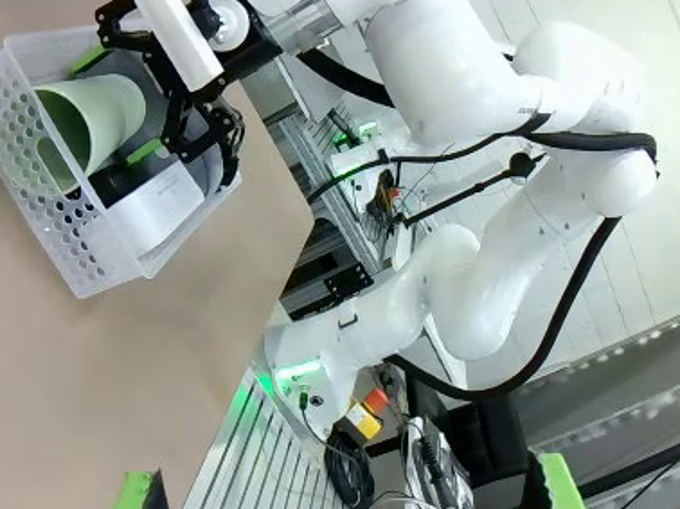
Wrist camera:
From where this photo was taken, how far away is the basket seen at column 63, row 225? (Unit: feet)
Answer: 1.5
Is the gap between the camera and the surface at column 213, row 157 smaller than 0.96ft? Write 1 for yes and 0 for no.
Answer: 0
Is the surface at column 380, row 245 less than 15ft away from where the picture was taken? Write 1 for yes and 0 for no.
Answer: 1
